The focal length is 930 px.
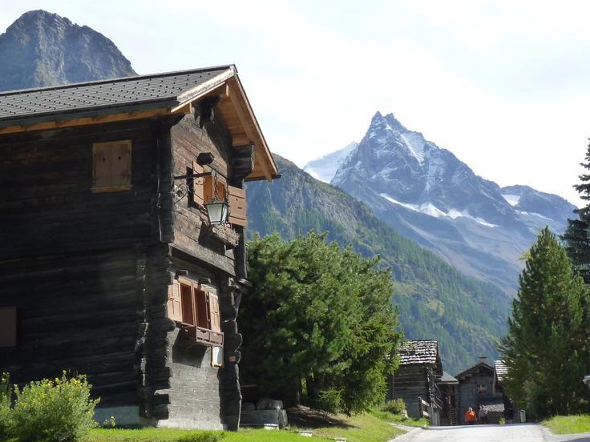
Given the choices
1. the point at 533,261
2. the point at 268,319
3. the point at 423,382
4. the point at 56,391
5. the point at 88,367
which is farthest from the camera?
the point at 423,382

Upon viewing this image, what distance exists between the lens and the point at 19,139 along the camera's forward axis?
23.2m

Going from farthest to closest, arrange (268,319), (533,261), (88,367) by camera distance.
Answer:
(533,261)
(268,319)
(88,367)

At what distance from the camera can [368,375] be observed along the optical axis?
1240 inches

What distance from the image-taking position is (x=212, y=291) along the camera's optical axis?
2555cm

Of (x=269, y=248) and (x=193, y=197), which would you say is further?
(x=269, y=248)

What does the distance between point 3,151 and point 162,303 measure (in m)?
5.82

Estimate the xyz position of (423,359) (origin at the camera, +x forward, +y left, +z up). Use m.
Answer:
(63.82, -8.84, -9.56)

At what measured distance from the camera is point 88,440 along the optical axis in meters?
18.4

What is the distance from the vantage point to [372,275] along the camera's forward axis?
36964mm

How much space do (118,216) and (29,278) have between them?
2.80 m

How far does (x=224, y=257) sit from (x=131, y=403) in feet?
20.2

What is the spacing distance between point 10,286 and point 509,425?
23243 mm

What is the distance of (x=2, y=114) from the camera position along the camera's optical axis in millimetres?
23062

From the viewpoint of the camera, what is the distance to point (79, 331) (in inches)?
871

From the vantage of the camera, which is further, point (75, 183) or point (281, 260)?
point (281, 260)

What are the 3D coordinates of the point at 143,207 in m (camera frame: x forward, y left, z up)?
(22.13, 3.64, 0.32)

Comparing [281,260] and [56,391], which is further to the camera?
[281,260]

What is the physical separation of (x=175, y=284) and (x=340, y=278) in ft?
33.5

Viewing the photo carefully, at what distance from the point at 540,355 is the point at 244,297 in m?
15.2

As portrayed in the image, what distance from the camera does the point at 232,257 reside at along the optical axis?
89.1ft

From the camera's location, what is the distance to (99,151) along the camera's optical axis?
22718 mm

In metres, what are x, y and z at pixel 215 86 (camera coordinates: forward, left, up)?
(24.99, 2.15, 3.61)
